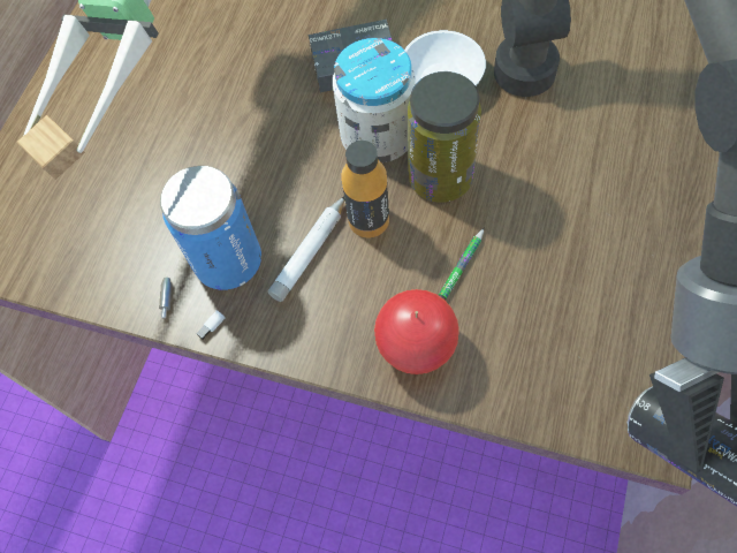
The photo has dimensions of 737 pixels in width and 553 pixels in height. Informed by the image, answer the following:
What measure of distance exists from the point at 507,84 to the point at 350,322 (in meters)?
0.336

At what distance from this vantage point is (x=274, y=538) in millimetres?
1490

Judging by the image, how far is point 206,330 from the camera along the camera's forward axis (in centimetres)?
78.5

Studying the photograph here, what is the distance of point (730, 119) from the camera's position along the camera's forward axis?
46.1 centimetres

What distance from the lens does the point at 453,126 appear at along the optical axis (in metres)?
0.720

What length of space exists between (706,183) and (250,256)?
19.49 inches

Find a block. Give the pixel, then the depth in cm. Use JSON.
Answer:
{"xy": [50, 148], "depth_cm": 61.9}

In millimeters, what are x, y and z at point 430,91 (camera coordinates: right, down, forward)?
(59, -176, 736)

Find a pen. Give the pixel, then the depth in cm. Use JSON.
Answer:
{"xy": [461, 265], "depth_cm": 79.9}

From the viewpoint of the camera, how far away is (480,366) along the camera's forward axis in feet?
2.496

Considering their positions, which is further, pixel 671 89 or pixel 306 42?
pixel 306 42

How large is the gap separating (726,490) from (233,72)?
69.9 centimetres

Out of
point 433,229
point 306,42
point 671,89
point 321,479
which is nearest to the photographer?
point 433,229

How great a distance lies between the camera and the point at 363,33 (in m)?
0.917

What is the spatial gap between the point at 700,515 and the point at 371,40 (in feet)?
2.423

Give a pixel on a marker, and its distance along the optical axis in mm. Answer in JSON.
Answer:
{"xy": [306, 251], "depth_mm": 807}

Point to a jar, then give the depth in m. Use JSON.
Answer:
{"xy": [442, 135], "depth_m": 0.733}

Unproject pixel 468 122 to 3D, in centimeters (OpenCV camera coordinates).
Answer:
(9.4, -14.5, 72.7)

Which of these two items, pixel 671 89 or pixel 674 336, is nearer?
pixel 674 336

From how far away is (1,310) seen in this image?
1140 mm

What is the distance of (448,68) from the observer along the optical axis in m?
0.918
